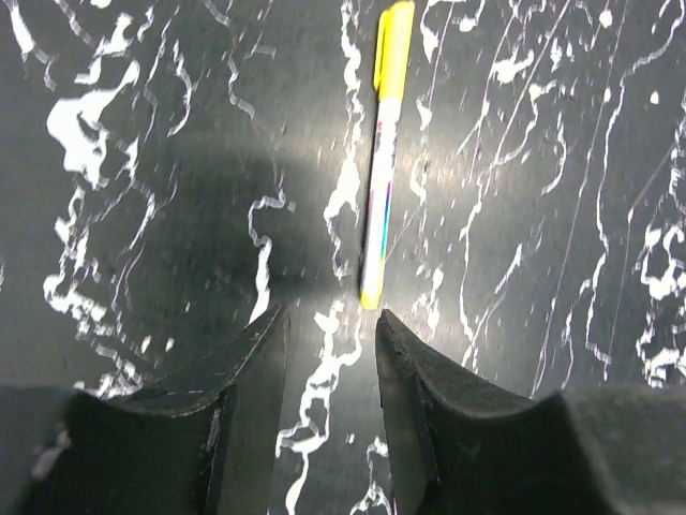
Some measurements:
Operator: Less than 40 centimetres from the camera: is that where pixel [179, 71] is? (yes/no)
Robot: Yes.
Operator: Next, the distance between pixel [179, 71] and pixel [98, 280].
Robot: Roughly 10.8 centimetres.
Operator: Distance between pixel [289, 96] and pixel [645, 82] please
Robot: Roughly 18.2 centimetres.
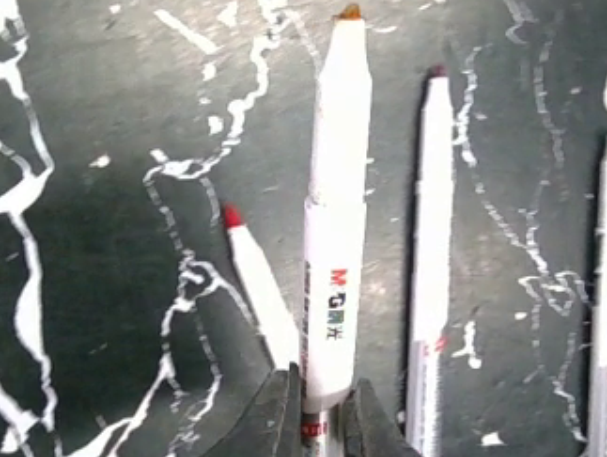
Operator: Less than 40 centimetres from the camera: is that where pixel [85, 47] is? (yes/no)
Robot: Yes.
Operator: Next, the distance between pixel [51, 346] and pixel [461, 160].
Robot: Roughly 13.1 centimetres.
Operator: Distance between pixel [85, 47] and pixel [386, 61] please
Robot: Roughly 8.2 centimetres.
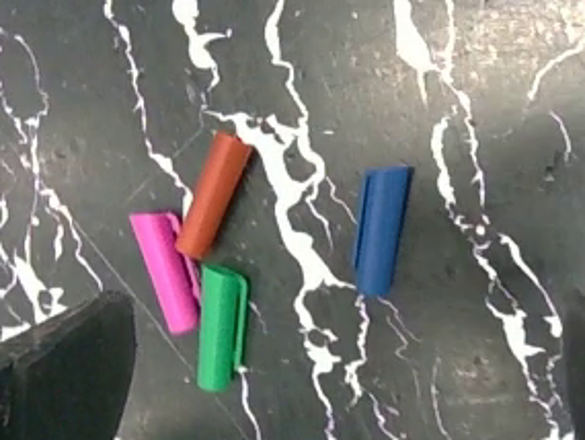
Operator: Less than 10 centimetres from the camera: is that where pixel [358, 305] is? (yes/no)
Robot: No.
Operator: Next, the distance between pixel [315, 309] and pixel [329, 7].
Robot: Roughly 9.8 centimetres.
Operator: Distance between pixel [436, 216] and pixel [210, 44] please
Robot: Roughly 9.2 centimetres.
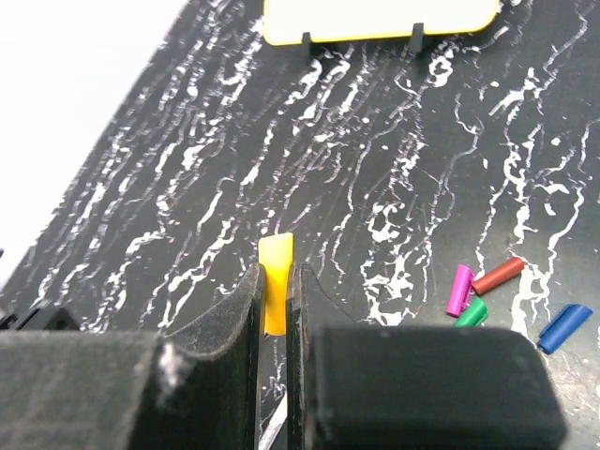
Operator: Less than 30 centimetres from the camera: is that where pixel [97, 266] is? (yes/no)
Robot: No.
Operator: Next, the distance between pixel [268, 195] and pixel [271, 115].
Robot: Roughly 12.5 centimetres.
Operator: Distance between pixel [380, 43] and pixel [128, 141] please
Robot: Roughly 43.3 centimetres.
